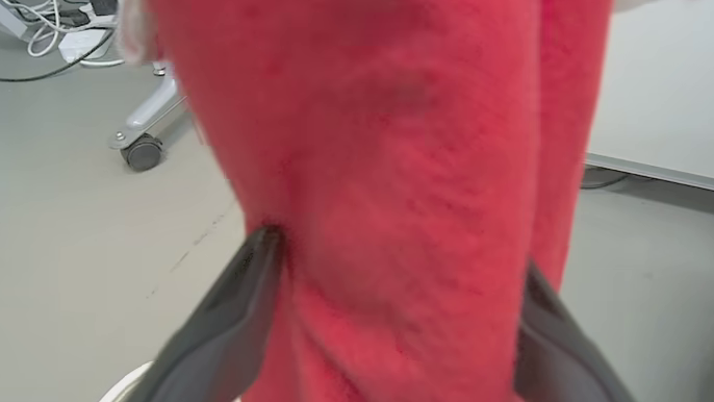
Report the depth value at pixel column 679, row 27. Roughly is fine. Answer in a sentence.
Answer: The estimated depth of pixel column 679, row 27 from the camera is 545 millimeters.
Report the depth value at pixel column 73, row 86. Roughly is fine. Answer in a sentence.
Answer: The estimated depth of pixel column 73, row 86 from the camera is 1080 millimeters.
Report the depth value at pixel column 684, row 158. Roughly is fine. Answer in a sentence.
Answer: The estimated depth of pixel column 684, row 158 from the camera is 648 millimeters.
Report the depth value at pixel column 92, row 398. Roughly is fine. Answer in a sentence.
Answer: The estimated depth of pixel column 92, row 398 from the camera is 590 millimeters.
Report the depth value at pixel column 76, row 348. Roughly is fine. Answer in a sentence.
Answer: The estimated depth of pixel column 76, row 348 from the camera is 640 millimeters.
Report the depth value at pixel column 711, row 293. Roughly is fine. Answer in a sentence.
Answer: The estimated depth of pixel column 711, row 293 from the camera is 615 millimeters.
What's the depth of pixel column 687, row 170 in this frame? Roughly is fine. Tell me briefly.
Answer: The camera depth at pixel column 687, row 170 is 656 millimeters.
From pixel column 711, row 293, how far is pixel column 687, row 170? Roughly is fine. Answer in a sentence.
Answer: Measured in 3D, the distance from pixel column 711, row 293 to pixel column 687, row 170 is 166 millimeters.
